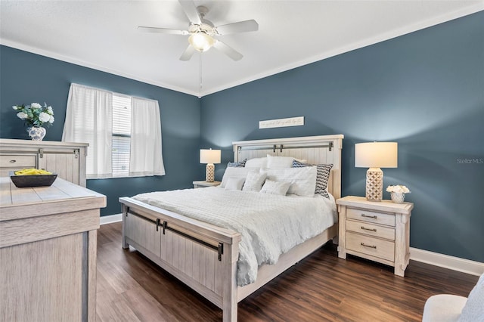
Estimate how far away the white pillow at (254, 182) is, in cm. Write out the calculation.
Edges: (242, 190), (266, 173)
True span ~ 42.1 cm
Apparent span = sqrt((266 - 242)**2 + (190 - 173)**2) = 29 px
Focal length ~ 220 px
Depth = focal length * true span / apparent span = 220 * 42.1 / 29 = 319.4 cm
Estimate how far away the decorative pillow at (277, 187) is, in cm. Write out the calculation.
Edges: (262, 186), (288, 189)
True span ~ 34.5 cm
Apparent span = sqrt((288 - 262)**2 + (189 - 186)**2) = 26 px
Depth = focal length * true span / apparent span = 220 * 34.5 / 26 = 291.9 cm
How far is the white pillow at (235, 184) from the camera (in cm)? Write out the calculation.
Edges: (225, 183), (243, 184)
True span ~ 27.1 cm
Apparent span = sqrt((243 - 225)**2 + (184 - 183)**2) = 18 px
Depth = focal length * true span / apparent span = 220 * 27.1 / 18 = 331.2 cm
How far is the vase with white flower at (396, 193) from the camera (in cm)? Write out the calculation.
Edges: (386, 191), (410, 191)
True span ~ 26.8 cm
Apparent span = 410 - 386 = 24 px
Depth = focal length * true span / apparent span = 220 * 26.8 / 24 = 245.7 cm
